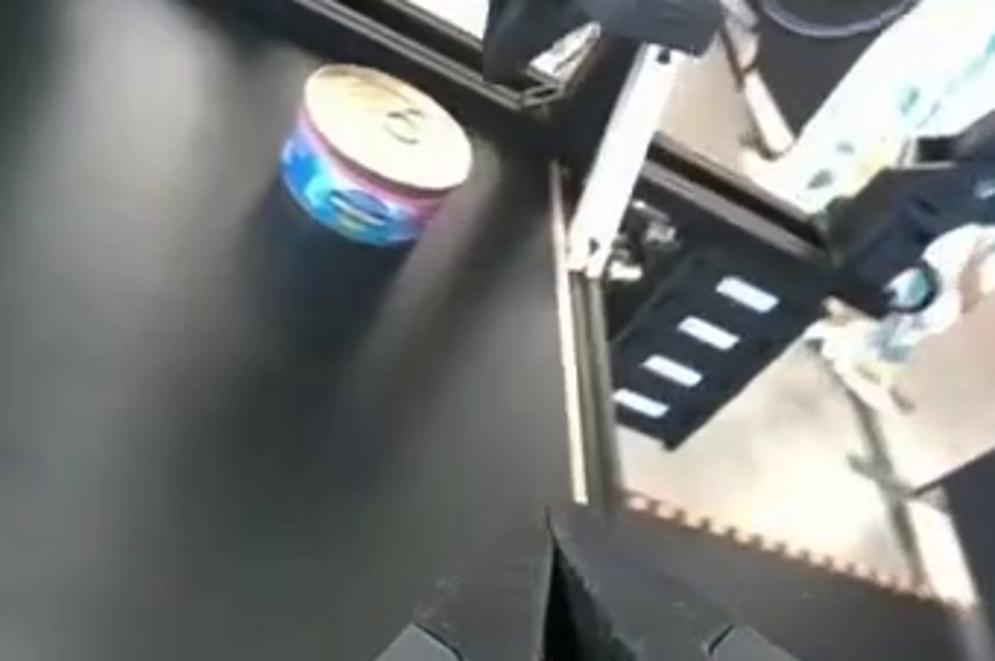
1. In the real world, how wide is the blue-and-red labelled tin? [centimeters] Tell me briefly.
7.5 centimetres
2. From where this photo was taken, how far away is the blue-and-red labelled tin? [centimeters] Answer in a sentence.
I'd estimate 43.3 centimetres.
